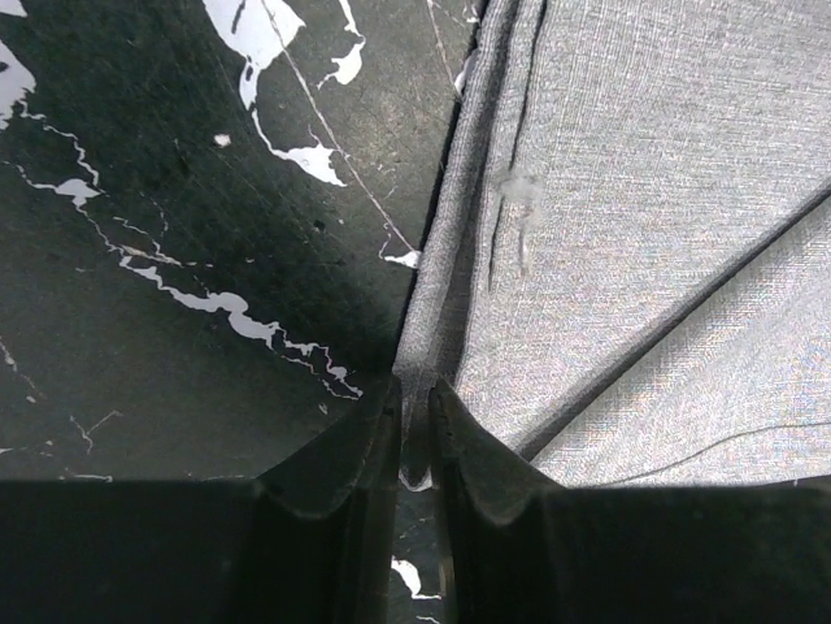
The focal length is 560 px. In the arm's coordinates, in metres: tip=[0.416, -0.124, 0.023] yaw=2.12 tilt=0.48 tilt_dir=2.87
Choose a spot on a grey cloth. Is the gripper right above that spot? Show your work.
Grey cloth: pixel (696, 321)
Spot straight below the gripper: (406, 375)
Offset right in the image ≈ 0.094 m
Offset up in the image ≈ 0.001 m
Image right, in the arm's axes = (cos(yaw), sin(yaw)) = (cos(2.12), sin(2.12)) = (-0.522, 0.853)
Image up, in the arm's axes = (-sin(yaw), cos(yaw)) = (-0.853, -0.522)
Move = offset right · image right + offset up · image up = 0.094 · (-0.522, 0.853) + 0.001 · (-0.853, -0.522) = (-0.050, 0.080) m
Target = tip + move = (0.416, -0.124) + (-0.050, 0.080) = (0.366, -0.044) m
Length of the move = √((-0.050)² + 0.080²) = 0.094 m
Lined up (within 0.02 m)? 0.094 ≥ 0.02, so no
